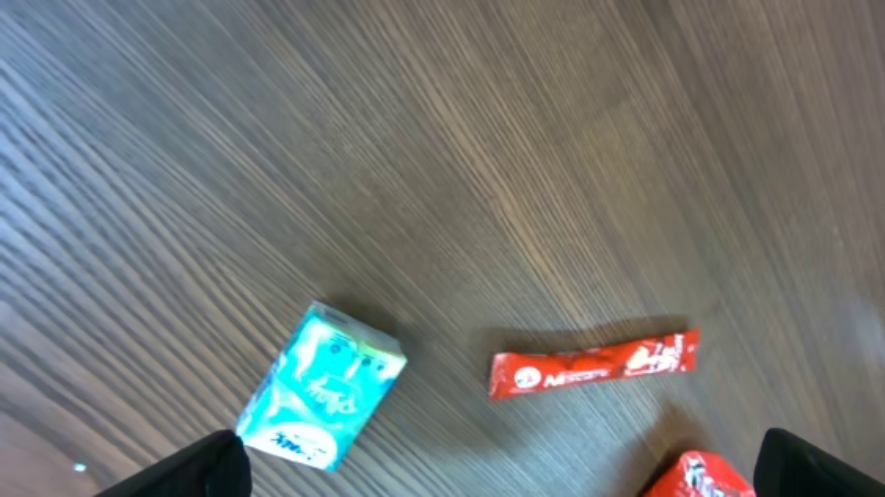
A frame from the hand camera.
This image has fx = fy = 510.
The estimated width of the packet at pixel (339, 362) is 2.1 in.
